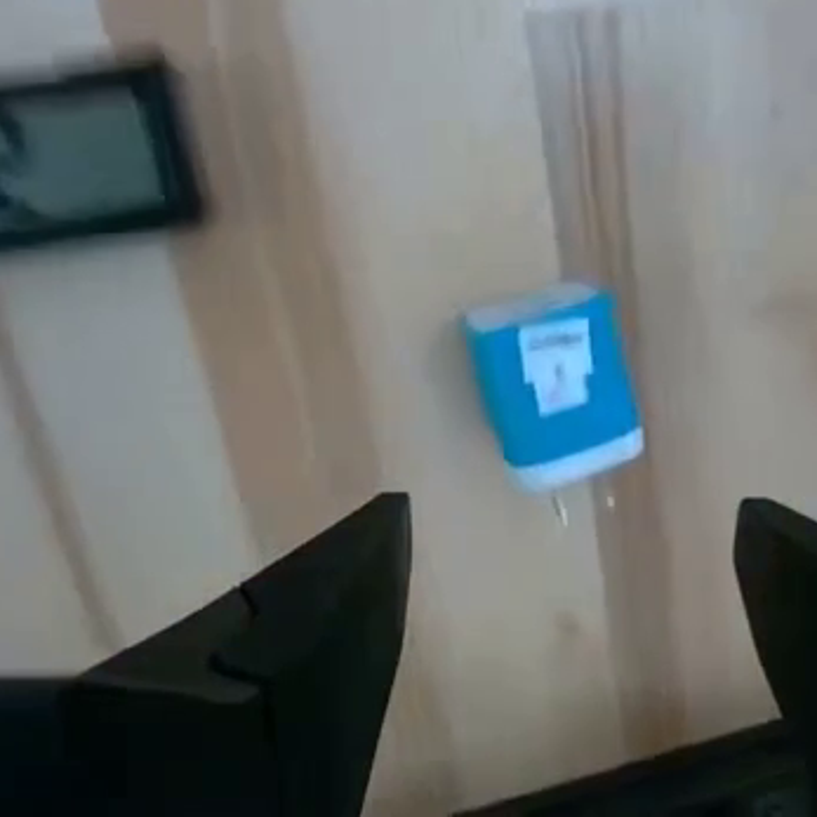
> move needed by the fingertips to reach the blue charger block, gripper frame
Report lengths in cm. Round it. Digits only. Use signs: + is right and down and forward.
[0, -1, 6]
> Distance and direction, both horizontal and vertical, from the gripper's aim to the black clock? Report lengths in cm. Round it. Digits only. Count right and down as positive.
[-11, -5]
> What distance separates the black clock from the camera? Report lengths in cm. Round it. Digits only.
15
